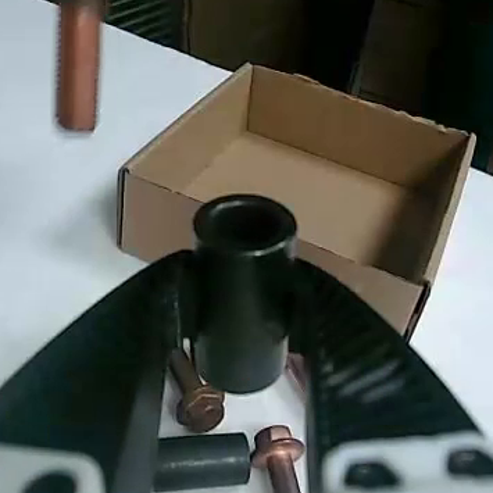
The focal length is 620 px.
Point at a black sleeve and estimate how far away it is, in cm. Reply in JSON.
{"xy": [246, 265], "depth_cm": 12.1}
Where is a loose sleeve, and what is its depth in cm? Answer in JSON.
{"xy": [202, 461], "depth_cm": 22.4}
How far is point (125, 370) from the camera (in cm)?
9.7
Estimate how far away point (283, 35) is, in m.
1.558
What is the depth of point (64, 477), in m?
0.075
